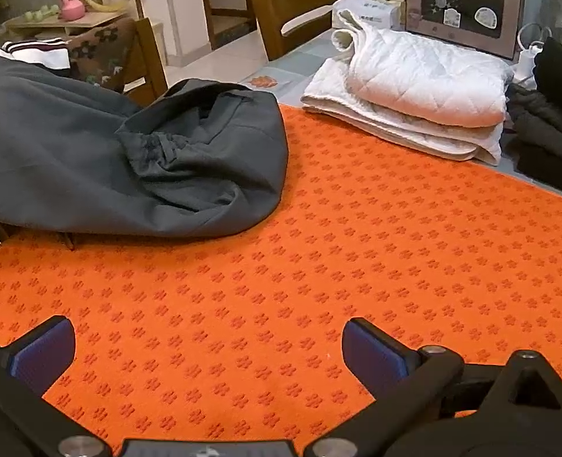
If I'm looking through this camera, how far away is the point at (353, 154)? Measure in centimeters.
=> It's roughly 55.4cm from the lens.
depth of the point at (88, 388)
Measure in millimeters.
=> Approximately 314mm.
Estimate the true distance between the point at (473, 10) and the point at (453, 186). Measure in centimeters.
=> About 57.5cm apart.
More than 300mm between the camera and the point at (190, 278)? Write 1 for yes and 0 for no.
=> 1
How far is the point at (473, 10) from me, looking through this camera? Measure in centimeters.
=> Approximately 80.8cm.
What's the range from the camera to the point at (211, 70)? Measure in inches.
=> Depth: 109.6in.
